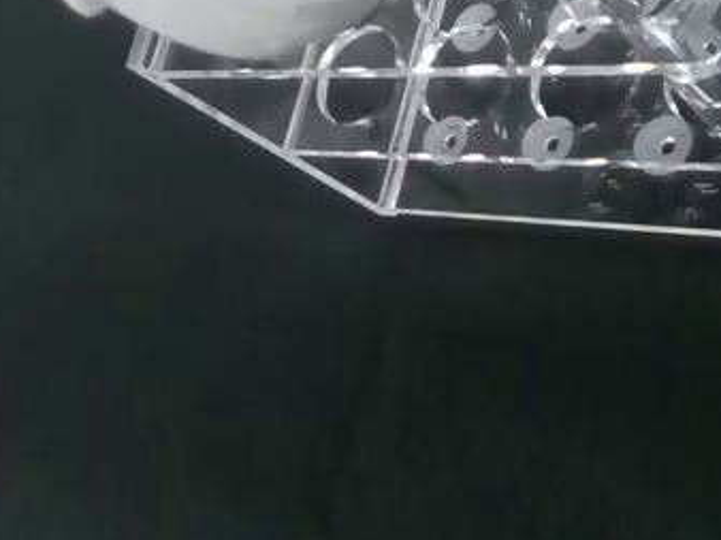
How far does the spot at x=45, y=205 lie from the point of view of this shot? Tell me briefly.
The depth of the spot at x=45, y=205 is 34.0 cm.

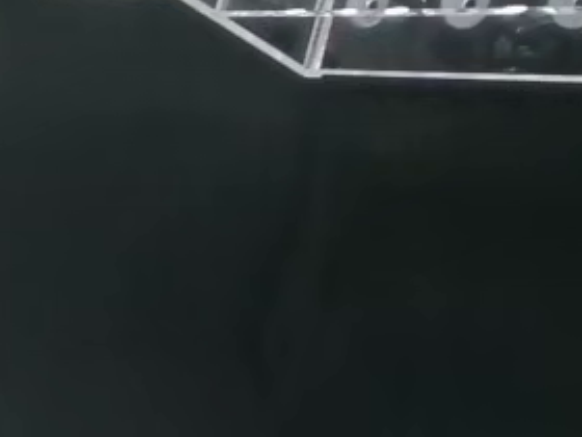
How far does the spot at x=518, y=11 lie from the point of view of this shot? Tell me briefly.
The depth of the spot at x=518, y=11 is 24.7 cm.

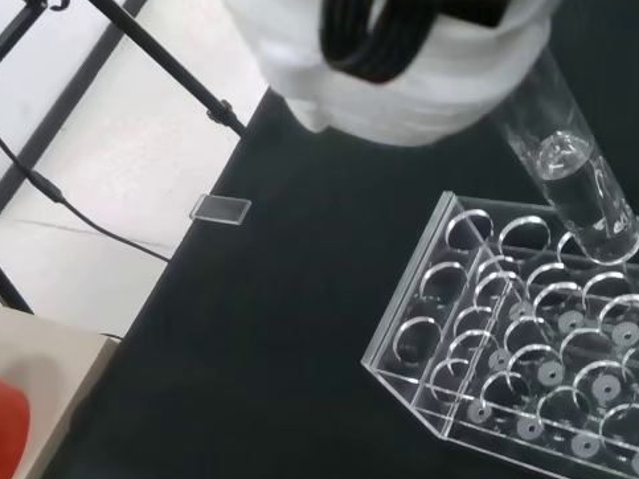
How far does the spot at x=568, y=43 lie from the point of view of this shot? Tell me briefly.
The depth of the spot at x=568, y=43 is 44.3 cm.

